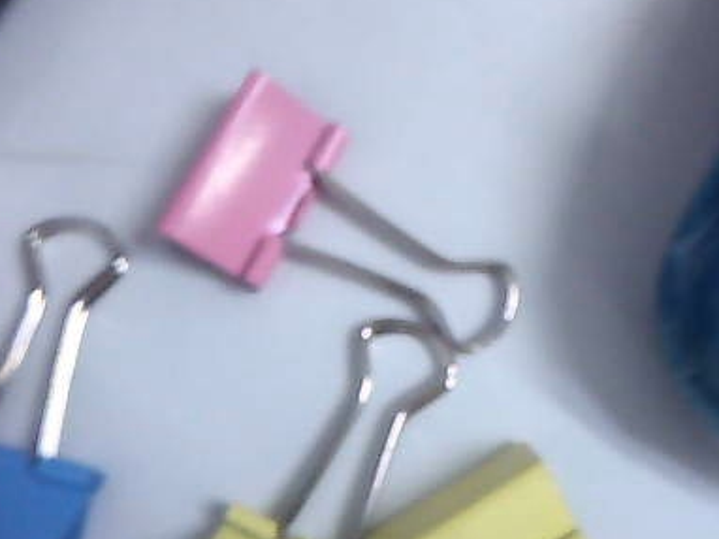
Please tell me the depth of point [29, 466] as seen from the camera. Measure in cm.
11.8 centimetres

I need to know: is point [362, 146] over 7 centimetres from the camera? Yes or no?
yes

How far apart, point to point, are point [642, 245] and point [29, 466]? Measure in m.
0.089 metres

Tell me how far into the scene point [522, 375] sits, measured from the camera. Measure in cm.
11.8 centimetres

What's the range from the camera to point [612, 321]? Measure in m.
0.118 metres

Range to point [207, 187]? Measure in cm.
11.7 centimetres

